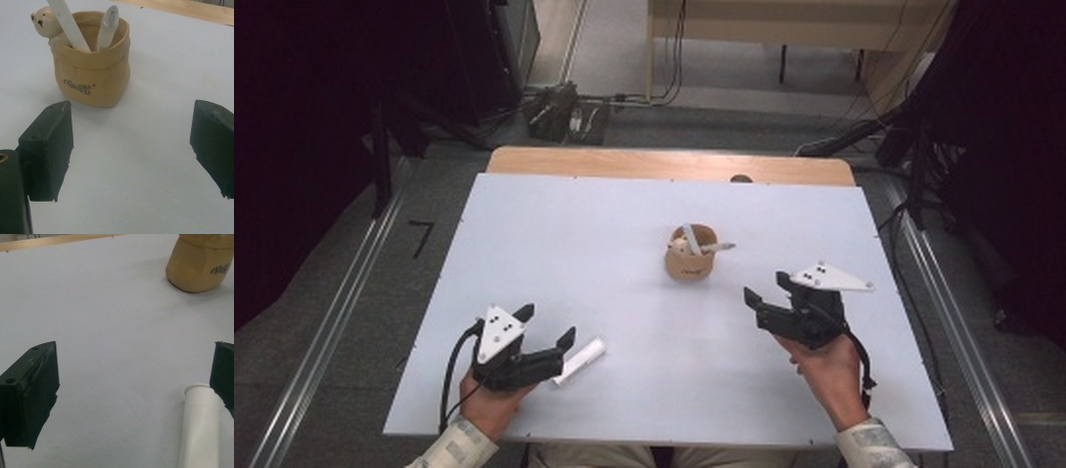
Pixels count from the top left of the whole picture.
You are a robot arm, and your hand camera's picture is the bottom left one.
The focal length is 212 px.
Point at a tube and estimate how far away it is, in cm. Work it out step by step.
Position in the image: (200, 428)
Edge pixels: (181, 426), (219, 427)
Size in pixels = √((219 − 181)² + (427 − 426)²) = 38 px
True size ≈ 2.3 cm
Distance from the camera = focal length × true size / size in pixels = 212 × 2.3 / 38 = 12.8 cm
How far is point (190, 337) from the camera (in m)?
0.23
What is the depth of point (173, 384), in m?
0.18
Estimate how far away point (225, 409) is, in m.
0.17
